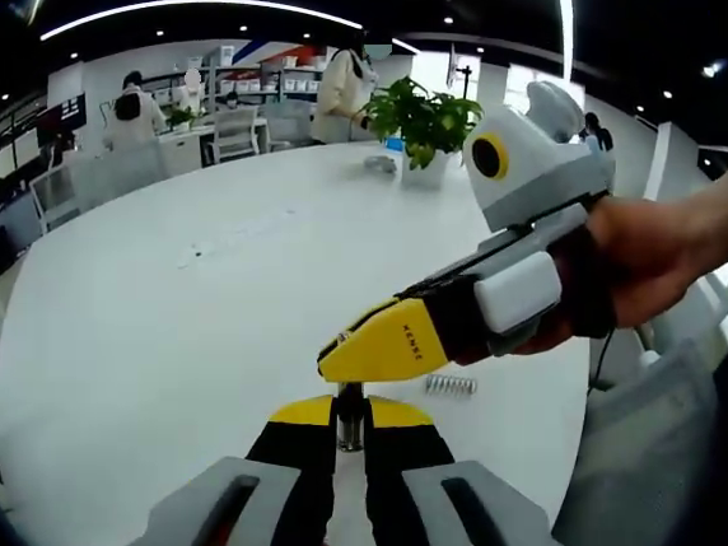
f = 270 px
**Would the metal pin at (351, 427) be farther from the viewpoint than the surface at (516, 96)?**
No.

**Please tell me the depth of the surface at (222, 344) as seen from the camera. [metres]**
0.25 m.

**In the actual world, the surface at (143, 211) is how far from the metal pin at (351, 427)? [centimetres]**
72 cm.

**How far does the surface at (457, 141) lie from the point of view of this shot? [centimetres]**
66 cm.

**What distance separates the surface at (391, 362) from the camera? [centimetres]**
9 cm.

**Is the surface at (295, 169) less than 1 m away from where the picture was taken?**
Yes.

